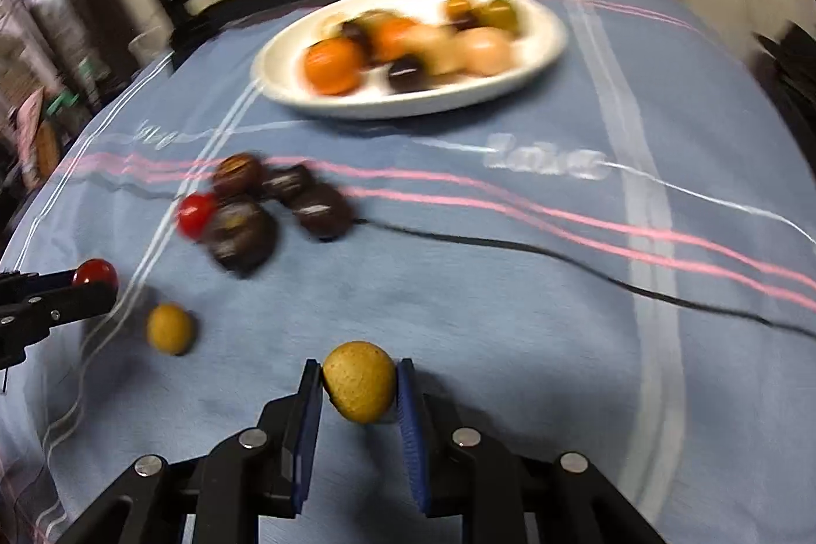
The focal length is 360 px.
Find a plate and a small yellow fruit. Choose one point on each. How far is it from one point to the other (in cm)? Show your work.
Plate: pixel (276, 66), depth ≈ 27.0 cm
Small yellow fruit: pixel (357, 368), depth ≈ 11.2 cm
Difference across the image ≈ 22.9 cm
Depth difference = 27.0 - 11.2 = 15.8 cm
Total distance = √(difference across the image² + depth difference²) = √(22.9² + 15.8²) = 27.8 cm
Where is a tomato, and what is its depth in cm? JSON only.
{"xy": [195, 210], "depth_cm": 20.3}
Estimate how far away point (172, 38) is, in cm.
41.0
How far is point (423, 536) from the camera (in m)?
0.107
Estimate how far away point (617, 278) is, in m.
0.131
